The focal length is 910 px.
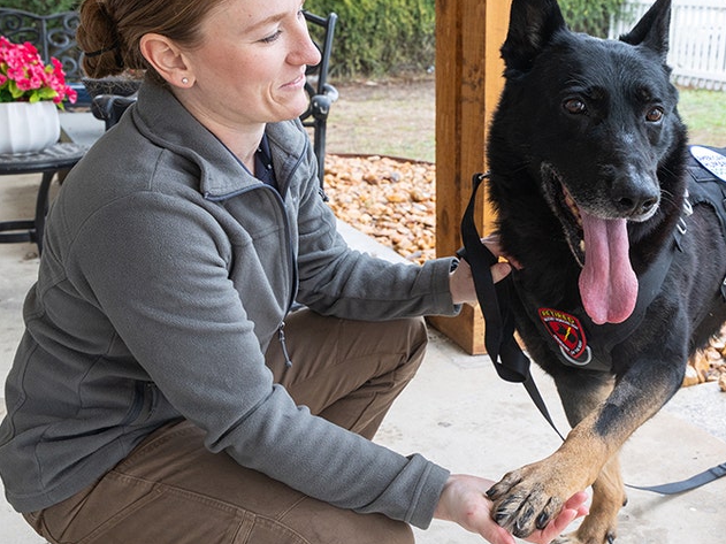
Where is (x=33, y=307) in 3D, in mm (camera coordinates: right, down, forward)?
(-525, 57, 1556)

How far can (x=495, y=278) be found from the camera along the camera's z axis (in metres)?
1.92

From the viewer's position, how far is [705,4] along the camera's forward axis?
11.7 meters

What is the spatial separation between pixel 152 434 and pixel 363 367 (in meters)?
0.47

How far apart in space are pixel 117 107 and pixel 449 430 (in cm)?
191

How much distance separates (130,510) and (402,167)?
585 cm

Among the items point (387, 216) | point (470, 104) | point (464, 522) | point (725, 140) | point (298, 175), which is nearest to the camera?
point (464, 522)

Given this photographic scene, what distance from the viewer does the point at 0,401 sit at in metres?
3.02

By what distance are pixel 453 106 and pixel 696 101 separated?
8331 millimetres

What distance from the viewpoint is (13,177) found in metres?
7.22

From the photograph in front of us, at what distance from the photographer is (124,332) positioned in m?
1.37

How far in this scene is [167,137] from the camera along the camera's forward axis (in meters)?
1.46

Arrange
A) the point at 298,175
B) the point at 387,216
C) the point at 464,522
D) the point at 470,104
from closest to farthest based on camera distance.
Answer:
the point at 464,522, the point at 298,175, the point at 470,104, the point at 387,216

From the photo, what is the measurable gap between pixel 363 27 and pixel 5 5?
14.5 ft

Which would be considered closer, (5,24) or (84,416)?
(84,416)

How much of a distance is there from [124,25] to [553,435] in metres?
1.67

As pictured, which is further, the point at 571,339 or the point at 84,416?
the point at 571,339

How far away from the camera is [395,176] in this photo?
6.81 meters

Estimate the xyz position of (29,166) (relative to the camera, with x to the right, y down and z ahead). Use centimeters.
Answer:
(-131, -42, 384)

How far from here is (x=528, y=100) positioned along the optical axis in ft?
5.82

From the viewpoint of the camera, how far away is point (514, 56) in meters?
1.84

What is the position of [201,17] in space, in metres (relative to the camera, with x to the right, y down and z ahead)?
(-0.24, -0.38, 1.41)

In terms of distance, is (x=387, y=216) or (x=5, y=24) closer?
(x=387, y=216)
